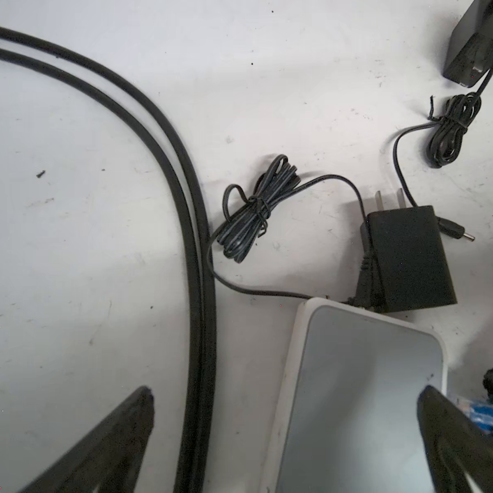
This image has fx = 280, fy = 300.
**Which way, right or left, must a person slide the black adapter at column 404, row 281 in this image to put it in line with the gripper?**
left

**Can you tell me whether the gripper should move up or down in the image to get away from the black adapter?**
down

